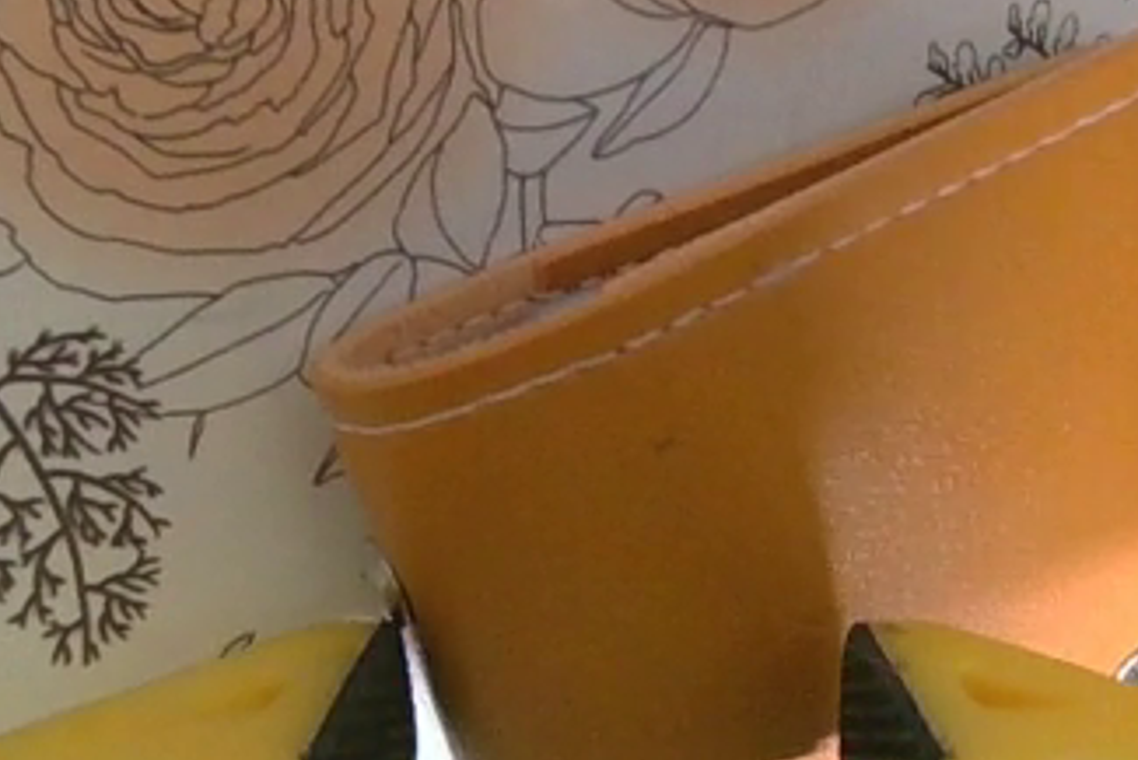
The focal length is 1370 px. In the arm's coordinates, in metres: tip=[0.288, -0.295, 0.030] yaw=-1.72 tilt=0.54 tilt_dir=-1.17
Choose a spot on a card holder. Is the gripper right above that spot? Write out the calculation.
Card holder: at (940, 394)
Where the gripper would land: (626, 683)
Offset right in the image ≈ 0.022 m
Offset up in the image ≈ 0.018 m
Image right, in the arm's axes = (cos(yaw), sin(yaw)) = (cos(-1.72), sin(-1.72)) = (-0.149, -0.989)
Image up, in the arm's axes = (-sin(yaw), cos(yaw)) = (0.989, -0.149)
Move = offset right × image right + offset up × image up = 0.022 × (-0.149, -0.989) + 0.018 × (0.989, -0.149) = (0.015, -0.024) m
Target = tip + move = (0.288, -0.295) + (0.015, -0.024) = (0.303, -0.319) m
Distance to move = √(0.015² + (-0.024)²) = 0.028 m
Lined up (within 0.02 m)? 0.028 ≥ 0.02, so no
